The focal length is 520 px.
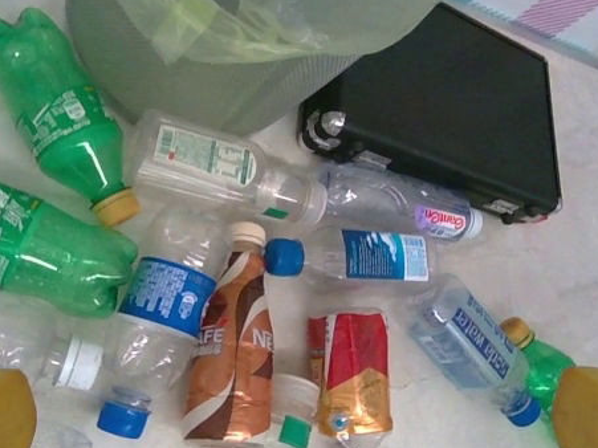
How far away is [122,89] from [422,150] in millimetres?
268

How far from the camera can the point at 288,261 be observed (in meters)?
0.412

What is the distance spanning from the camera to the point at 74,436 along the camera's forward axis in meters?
0.315

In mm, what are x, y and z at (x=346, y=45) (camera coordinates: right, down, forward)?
(24, -90, 260)

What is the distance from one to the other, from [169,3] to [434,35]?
0.355 m

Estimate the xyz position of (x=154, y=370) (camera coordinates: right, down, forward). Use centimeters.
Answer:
(-9.3, 9.4, 33.5)

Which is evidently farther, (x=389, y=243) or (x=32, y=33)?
(x=389, y=243)

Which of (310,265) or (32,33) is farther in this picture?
(310,265)

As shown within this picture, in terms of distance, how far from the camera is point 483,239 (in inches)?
22.98

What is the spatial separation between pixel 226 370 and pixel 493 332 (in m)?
0.257

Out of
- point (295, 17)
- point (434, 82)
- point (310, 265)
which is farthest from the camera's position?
point (434, 82)

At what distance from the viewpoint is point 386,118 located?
1.544ft

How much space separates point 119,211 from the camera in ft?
1.172

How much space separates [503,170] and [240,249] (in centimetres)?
29.2

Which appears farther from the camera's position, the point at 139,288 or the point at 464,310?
the point at 464,310

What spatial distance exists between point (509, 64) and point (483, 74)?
0.055 m

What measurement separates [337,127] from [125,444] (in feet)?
0.957

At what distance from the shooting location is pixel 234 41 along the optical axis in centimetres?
27.3

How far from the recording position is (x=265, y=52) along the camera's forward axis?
0.281 metres

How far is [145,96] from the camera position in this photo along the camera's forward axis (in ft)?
1.215

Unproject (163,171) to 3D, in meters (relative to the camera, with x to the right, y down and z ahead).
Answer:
(-0.095, -0.037, 0.364)

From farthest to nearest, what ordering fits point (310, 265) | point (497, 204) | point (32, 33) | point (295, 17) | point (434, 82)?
point (497, 204)
point (434, 82)
point (310, 265)
point (32, 33)
point (295, 17)

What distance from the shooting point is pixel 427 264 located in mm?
466
